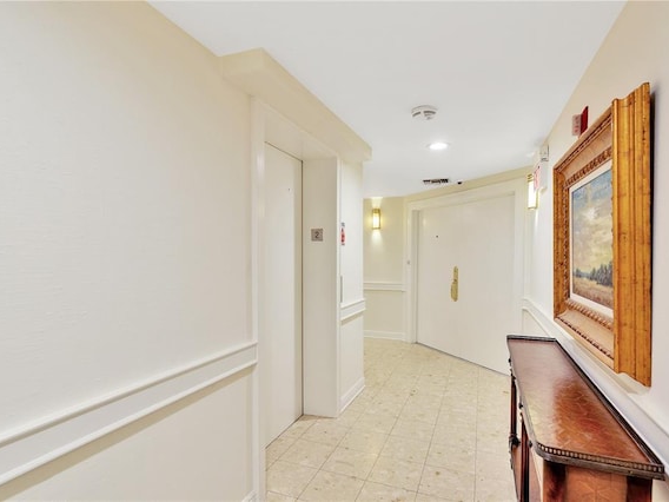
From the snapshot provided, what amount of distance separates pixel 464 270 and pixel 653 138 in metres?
3.62

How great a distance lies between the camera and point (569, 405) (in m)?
1.28

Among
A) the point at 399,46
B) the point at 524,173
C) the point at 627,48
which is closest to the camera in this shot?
the point at 627,48

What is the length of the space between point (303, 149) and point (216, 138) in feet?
3.68

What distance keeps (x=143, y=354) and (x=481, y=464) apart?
2.11 meters

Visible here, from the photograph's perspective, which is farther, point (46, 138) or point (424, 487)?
point (424, 487)

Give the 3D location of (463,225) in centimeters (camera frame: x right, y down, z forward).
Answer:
(162, -32, 455)

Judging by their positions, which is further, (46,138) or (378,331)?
(378,331)

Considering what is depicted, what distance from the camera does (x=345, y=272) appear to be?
3142 millimetres

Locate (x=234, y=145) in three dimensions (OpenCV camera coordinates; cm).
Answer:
(-47, -50, 172)

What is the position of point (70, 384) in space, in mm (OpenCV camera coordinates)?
(-754, 381, 1036)

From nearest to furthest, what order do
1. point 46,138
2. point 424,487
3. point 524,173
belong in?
point 46,138
point 424,487
point 524,173

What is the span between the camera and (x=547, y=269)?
98.6 inches

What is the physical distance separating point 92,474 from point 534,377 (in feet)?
5.49

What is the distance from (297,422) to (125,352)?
2.03 metres

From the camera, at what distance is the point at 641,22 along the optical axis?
3.69ft

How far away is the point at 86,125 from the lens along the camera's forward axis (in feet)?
3.52

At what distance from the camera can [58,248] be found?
101 cm

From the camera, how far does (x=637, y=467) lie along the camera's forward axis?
3.01ft

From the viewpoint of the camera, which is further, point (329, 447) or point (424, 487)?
point (329, 447)

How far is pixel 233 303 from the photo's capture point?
1718 millimetres

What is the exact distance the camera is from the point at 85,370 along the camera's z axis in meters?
1.08

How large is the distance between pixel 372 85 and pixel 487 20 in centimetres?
66
